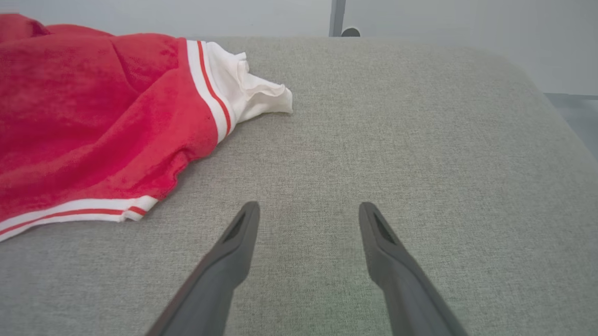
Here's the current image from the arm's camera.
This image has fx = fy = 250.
Input: Between pixel (x=44, y=116) and pixel (x=32, y=308), which is nearer the lens?
Output: pixel (x=32, y=308)
Input: What's the camera depth reading for pixel (x=151, y=61)? Measure in centimetres. Round it. Number only.
Output: 21
Input: Which of the two, pixel (x=66, y=159) or pixel (x=83, y=310), is further from the camera?
Output: pixel (x=66, y=159)
Input: What's farther from the viewpoint: pixel (x=239, y=272) or pixel (x=495, y=21)?
Output: pixel (x=495, y=21)
Input: Between pixel (x=495, y=21) and pixel (x=83, y=310), what's the distance? Measure in centimetres. Round it. Number only.
Output: 81
